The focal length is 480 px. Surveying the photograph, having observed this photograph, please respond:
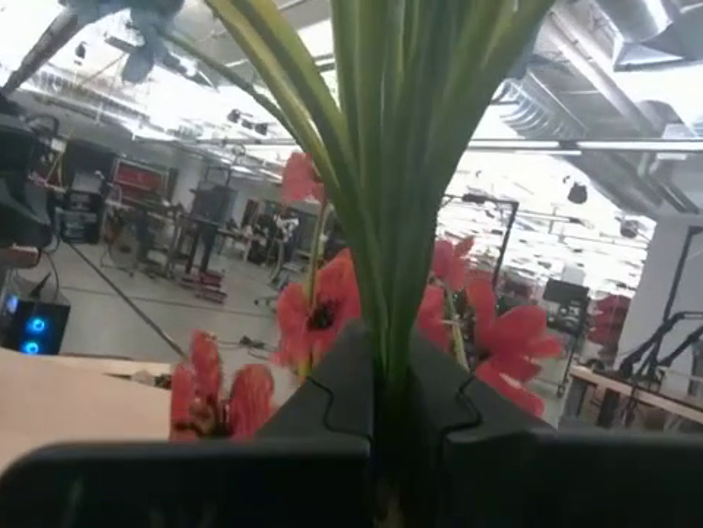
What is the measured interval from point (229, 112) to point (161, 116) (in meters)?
0.593

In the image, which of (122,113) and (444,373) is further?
(122,113)

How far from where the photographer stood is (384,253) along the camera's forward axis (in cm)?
9.1

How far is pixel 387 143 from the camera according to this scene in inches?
3.52

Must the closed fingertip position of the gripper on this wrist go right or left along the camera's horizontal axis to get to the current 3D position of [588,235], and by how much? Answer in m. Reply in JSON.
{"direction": "right", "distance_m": 1.942}

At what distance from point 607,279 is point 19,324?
4.016 m

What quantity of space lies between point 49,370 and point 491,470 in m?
0.392

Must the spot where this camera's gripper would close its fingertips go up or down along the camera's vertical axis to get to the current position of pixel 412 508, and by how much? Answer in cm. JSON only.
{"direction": "down", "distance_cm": 2.3}

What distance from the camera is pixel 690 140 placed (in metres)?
3.484

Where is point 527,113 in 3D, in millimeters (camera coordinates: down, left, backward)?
(-1199, -1404, -3822)

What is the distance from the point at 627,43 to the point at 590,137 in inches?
38.63

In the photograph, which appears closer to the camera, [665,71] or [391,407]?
[391,407]

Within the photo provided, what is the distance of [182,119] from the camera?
13.582 feet

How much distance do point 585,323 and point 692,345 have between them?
873mm

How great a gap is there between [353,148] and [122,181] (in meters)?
4.400

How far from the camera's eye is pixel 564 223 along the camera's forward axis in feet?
13.277

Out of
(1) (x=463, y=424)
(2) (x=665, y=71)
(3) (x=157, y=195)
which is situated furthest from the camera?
(3) (x=157, y=195)

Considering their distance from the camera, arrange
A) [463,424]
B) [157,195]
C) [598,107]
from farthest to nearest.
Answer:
[157,195]
[598,107]
[463,424]

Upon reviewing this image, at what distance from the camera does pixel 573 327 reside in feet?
12.943

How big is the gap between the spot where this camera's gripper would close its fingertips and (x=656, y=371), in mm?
3694

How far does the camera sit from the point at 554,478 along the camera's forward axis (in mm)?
40

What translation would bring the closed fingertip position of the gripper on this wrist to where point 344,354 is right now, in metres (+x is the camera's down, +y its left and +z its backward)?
(-0.002, 0.008, 0.025)

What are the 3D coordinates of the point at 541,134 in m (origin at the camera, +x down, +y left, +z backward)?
(-1.045, -1.524, -3.863)

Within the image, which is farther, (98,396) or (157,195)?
(157,195)

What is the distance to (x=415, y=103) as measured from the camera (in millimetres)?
88

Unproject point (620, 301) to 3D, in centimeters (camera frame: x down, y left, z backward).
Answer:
(29.7, -213.6, -383.8)

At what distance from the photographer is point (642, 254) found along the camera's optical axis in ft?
12.523
